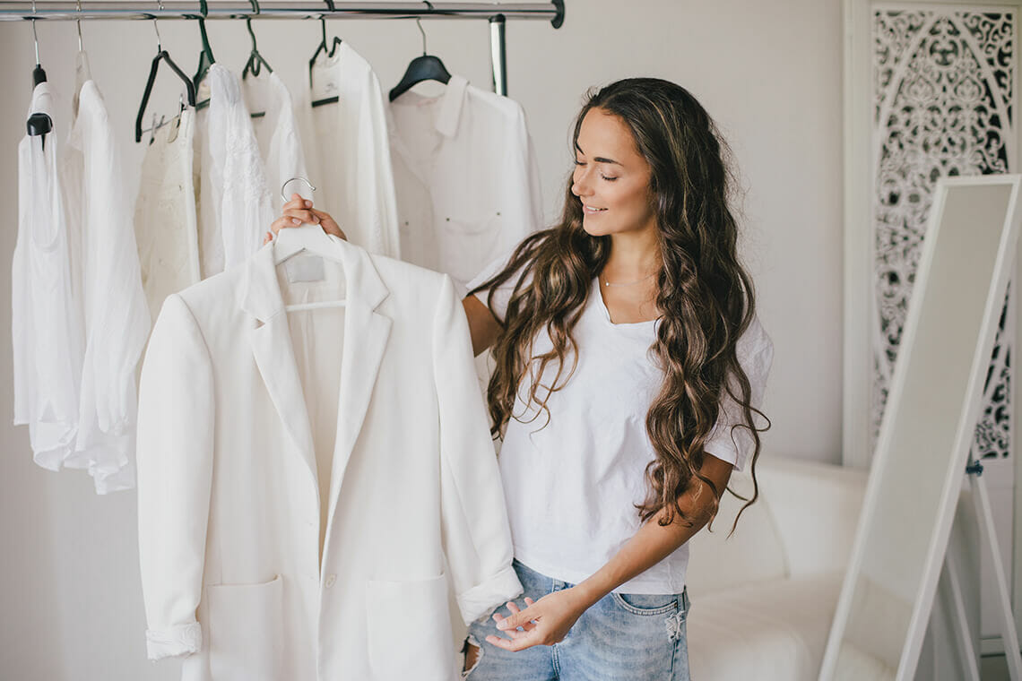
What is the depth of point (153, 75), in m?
1.60
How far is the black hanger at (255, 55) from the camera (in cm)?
166.1
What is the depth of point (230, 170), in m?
1.55
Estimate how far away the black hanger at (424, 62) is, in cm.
179.6
